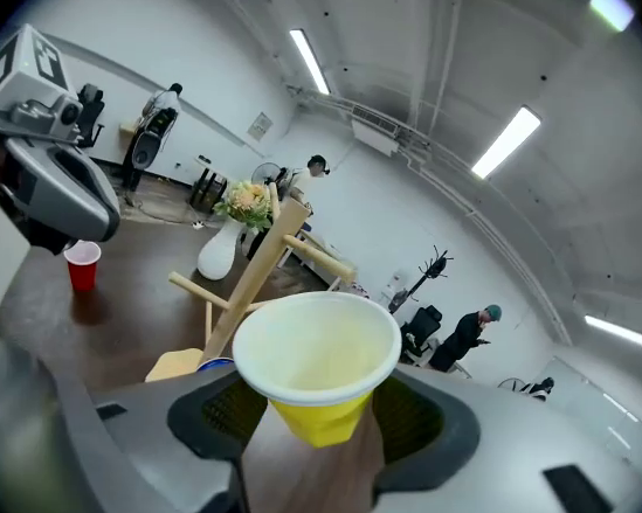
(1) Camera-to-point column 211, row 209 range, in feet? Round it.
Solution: 9 feet
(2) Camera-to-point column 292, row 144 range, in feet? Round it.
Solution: 12 feet
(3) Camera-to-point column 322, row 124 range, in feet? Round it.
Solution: 11 feet
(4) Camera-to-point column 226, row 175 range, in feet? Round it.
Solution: 8 feet
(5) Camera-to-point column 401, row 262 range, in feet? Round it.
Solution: 10 feet
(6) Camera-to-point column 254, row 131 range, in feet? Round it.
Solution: 10 feet
